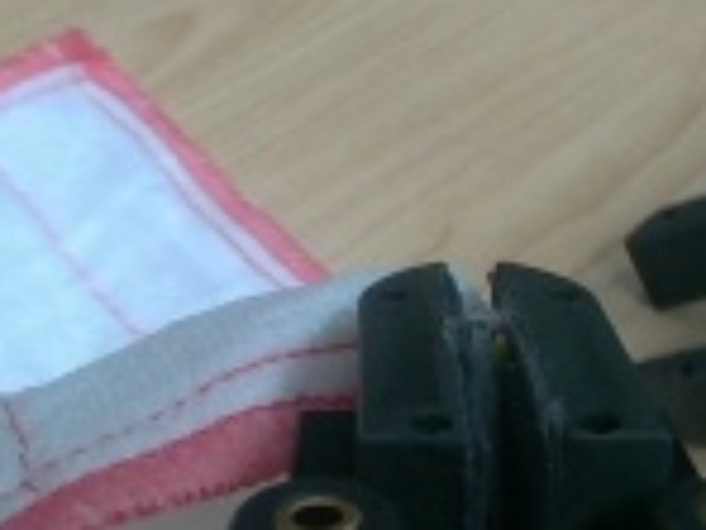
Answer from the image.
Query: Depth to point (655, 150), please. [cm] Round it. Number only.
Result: 29
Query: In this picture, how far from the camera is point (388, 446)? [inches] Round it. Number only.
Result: 3
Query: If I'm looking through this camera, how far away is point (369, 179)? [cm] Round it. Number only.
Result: 26
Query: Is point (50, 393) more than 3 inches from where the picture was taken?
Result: Yes
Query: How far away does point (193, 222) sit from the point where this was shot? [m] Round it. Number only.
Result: 0.23
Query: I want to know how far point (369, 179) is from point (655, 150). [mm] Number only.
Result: 88
